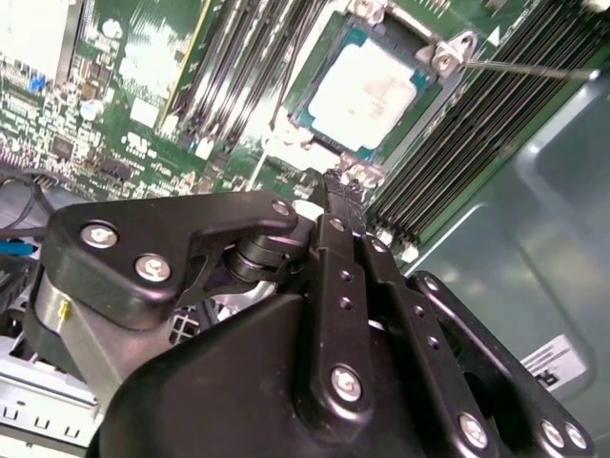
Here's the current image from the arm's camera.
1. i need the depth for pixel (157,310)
6.9 centimeters
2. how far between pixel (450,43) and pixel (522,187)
8.2 centimeters
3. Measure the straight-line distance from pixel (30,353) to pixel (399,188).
23.6 centimeters
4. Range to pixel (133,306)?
6.6 centimeters
